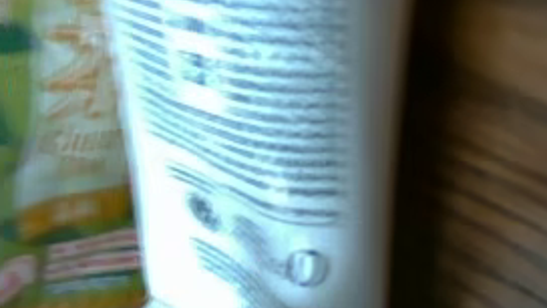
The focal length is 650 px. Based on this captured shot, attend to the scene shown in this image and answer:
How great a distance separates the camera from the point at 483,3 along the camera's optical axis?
0.098 m

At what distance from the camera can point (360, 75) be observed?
0.082 metres

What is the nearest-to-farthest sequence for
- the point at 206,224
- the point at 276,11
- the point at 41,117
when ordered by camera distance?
the point at 276,11 < the point at 206,224 < the point at 41,117

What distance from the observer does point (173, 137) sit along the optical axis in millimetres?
100

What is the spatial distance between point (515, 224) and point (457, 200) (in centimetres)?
1.1

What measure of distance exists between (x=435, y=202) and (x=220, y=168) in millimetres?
41

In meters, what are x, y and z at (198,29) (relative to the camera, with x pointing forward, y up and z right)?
(0.085, 0.015, -0.009)

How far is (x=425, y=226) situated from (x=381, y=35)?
0.150 feet

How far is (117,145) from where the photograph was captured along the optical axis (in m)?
0.145

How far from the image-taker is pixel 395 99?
0.290 ft

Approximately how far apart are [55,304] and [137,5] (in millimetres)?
95

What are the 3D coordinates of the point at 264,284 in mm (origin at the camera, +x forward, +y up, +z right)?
(99, -20, -1)

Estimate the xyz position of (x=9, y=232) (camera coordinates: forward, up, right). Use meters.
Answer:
(0.141, -0.016, -0.052)

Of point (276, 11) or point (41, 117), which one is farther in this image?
point (41, 117)

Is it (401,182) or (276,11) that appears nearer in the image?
(276,11)

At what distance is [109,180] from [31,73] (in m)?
0.035

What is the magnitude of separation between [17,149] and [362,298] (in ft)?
0.241

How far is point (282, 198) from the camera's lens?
0.089 meters

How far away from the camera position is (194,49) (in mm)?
87

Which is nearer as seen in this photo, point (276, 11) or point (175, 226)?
point (276, 11)

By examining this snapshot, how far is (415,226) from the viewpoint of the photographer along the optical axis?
0.384ft

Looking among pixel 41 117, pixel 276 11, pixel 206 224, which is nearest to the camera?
pixel 276 11

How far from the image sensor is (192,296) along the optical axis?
4.62 inches
